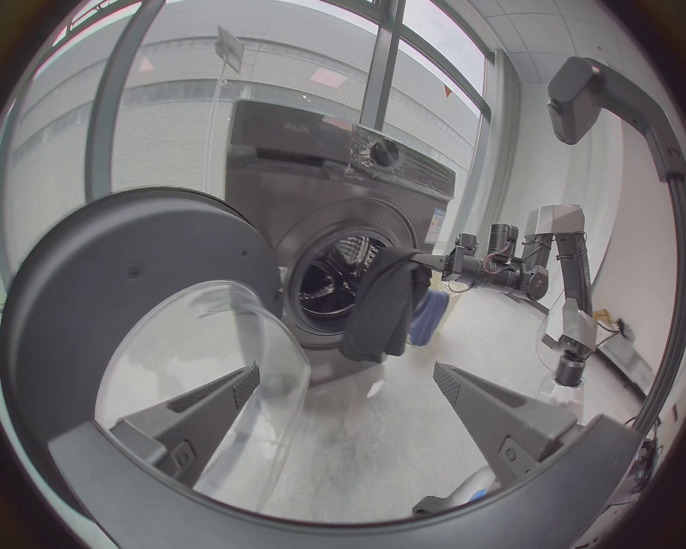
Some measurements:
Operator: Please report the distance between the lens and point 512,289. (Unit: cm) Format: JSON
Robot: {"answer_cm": 27.8}
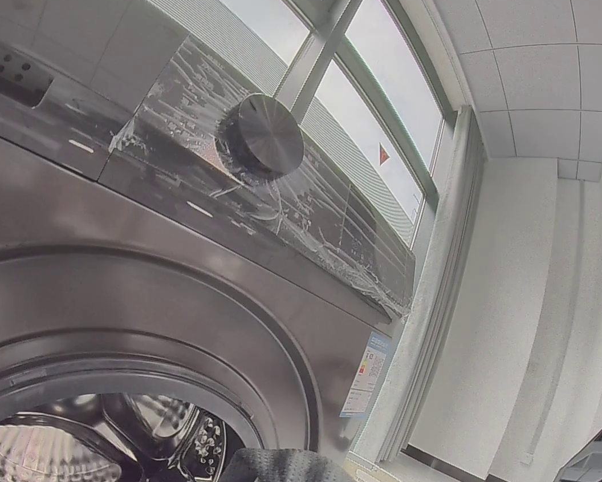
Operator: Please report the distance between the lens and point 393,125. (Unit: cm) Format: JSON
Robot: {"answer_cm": 178.3}
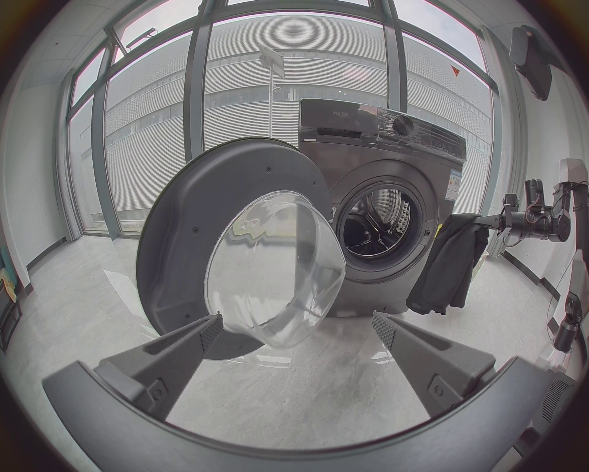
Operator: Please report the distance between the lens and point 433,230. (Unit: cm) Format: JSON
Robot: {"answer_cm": 47.2}
